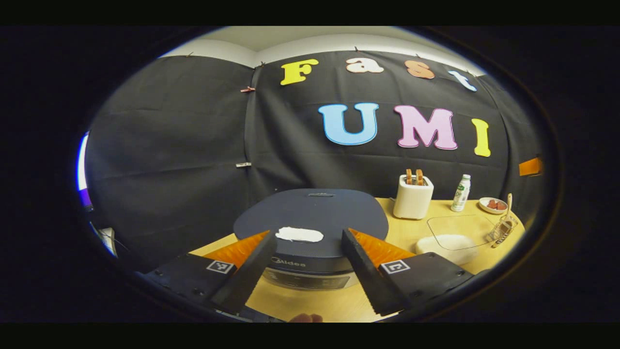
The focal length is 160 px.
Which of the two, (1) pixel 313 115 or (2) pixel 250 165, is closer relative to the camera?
(1) pixel 313 115

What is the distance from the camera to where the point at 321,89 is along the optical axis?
2.363ft

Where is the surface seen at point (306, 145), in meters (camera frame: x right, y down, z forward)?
(-0.020, -0.207, 0.846)

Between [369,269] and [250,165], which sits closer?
[369,269]

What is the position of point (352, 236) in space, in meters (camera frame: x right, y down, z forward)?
(0.042, 0.064, 0.136)

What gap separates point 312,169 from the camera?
88.2 centimetres

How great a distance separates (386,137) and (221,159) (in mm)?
950

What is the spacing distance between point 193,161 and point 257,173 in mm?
446

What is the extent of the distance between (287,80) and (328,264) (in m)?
0.989

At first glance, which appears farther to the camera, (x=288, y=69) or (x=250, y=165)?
(x=250, y=165)

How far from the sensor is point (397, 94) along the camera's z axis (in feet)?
2.023

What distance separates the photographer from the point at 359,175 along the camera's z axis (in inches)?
32.26

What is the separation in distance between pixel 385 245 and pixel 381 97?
0.836 m

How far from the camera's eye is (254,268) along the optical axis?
8.3 centimetres

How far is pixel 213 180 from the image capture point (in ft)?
2.583

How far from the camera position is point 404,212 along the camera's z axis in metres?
0.426

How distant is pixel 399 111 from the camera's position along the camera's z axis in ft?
2.076
